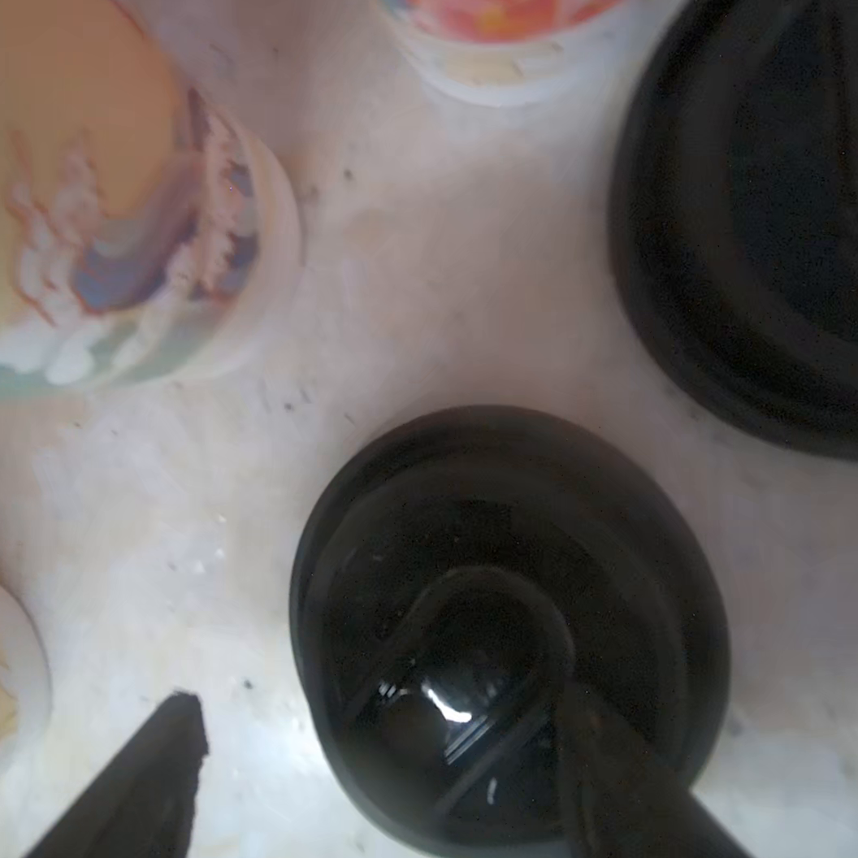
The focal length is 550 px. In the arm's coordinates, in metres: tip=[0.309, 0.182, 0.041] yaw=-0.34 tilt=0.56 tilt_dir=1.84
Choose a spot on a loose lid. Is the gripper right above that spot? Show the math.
Loose lid: at (431, 590)
Going straight down, the gripper lands at: (395, 710)
Gap right in the picture ≈ 0.008 m
Gap up in the picture ≈ 0.023 m
Picture right, in the arm's axes = (cos(yaw), sin(yaw)) = (cos(-0.34), sin(-0.34)) = (0.943, -0.333)
Picture up, in the arm's axes = (-sin(yaw), cos(yaw)) = (0.333, 0.943)
Move = gap right × picture right + gap up × picture up = 0.008 × (0.943, -0.333) + 0.023 × (0.333, 0.943) = (0.015, 0.019) m
Target = tip + move = (0.309, 0.182) + (0.015, 0.019) = (0.324, 0.201) m
Length of the move = √(0.015² + 0.019²) = 0.024 m
Lined up (within 0.02 m)? 0.024 ≥ 0.02, so no
